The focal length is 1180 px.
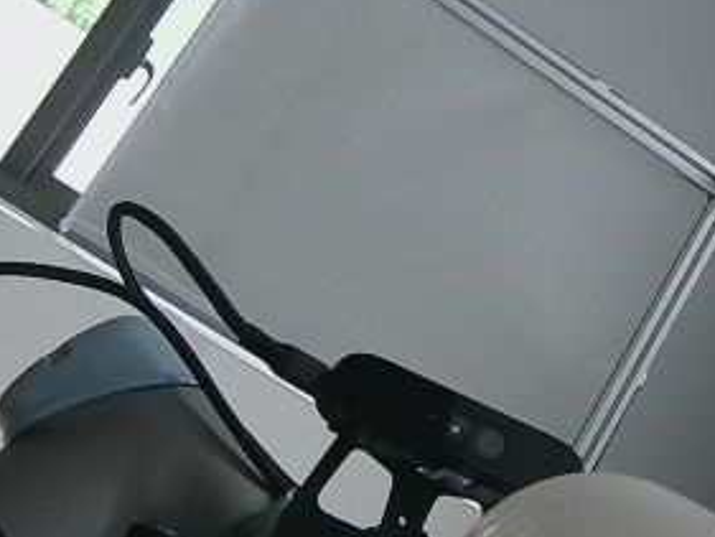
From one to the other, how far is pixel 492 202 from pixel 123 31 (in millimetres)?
941

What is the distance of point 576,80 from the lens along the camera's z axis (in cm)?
143.9

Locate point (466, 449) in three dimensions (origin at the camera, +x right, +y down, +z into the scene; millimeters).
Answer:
(36, 59, 392)

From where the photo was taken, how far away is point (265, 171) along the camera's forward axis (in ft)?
8.598

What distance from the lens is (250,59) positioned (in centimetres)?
262.0

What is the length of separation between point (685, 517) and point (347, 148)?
8.150 feet

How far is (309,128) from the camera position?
2.644m

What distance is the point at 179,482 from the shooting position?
487 mm

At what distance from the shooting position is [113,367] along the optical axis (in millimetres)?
510

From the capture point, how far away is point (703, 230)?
58.14 inches

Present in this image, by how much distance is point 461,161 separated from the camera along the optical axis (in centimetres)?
272.0

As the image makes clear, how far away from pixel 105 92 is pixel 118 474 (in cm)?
233.5

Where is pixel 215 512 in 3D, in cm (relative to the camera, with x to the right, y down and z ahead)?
(-5.8, 9.9, 48.9)

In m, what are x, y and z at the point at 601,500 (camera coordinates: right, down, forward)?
(0.042, 0.040, 0.207)

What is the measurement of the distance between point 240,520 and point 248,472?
0.076 feet

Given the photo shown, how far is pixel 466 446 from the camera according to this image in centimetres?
39.2
